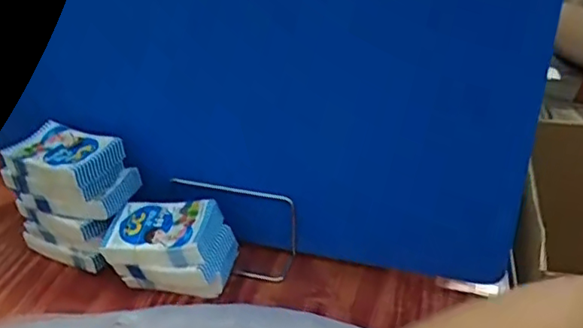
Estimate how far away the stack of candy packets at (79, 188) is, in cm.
64.5
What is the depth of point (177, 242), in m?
0.58
